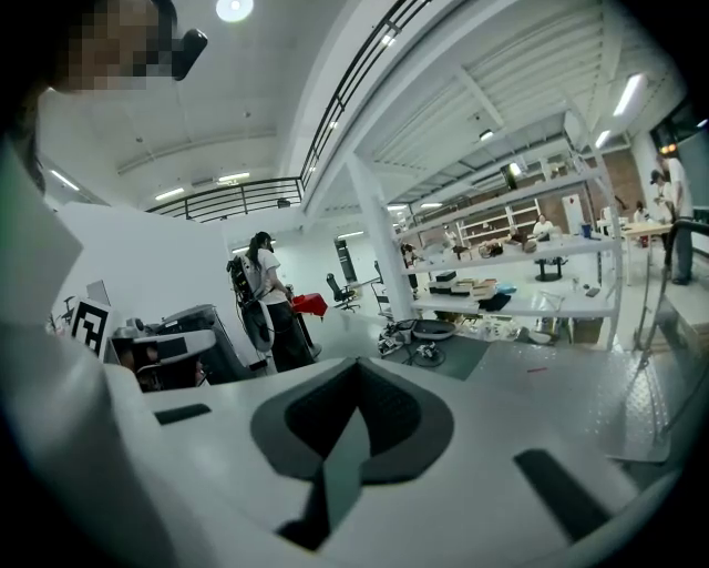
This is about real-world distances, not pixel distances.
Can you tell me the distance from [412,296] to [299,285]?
12.649 ft

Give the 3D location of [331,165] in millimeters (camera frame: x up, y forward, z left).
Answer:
(1726, 2288, 397)

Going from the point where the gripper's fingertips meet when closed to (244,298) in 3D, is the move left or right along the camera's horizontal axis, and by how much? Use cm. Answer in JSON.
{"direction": "left", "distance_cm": 101.7}

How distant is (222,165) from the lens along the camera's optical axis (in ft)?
14.63

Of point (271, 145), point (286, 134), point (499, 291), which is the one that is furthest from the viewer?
point (271, 145)

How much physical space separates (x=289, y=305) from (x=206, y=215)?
12.438ft

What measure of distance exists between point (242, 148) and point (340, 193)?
14.315 feet

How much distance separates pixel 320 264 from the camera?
538.4 cm

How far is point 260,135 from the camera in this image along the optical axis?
13.073ft

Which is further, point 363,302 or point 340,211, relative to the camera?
point 363,302

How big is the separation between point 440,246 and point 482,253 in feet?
1.63

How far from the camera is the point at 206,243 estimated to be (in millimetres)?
1752

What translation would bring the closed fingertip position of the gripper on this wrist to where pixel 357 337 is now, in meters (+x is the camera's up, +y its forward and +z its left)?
(-0.795, 2.162, -0.004)

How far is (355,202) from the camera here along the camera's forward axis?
439.4 centimetres

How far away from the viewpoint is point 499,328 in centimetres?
142.8

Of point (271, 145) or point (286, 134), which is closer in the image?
point (286, 134)

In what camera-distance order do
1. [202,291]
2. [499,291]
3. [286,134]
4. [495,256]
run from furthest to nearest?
[286,134] > [202,291] > [499,291] > [495,256]

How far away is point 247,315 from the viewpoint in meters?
1.34

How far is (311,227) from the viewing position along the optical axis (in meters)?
5.31

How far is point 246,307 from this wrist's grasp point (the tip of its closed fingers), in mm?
1586

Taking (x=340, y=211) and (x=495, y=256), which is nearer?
(x=495, y=256)

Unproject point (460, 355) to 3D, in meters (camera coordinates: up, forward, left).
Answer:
(-0.661, 1.208, -0.870)

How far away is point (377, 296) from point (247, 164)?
691.4 cm

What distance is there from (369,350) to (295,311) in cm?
93.9

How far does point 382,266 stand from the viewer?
206.7 cm

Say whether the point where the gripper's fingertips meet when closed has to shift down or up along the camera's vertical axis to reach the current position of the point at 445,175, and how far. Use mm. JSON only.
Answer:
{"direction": "up", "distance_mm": 1086}

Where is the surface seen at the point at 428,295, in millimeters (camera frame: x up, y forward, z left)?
(-236, 2069, -920)
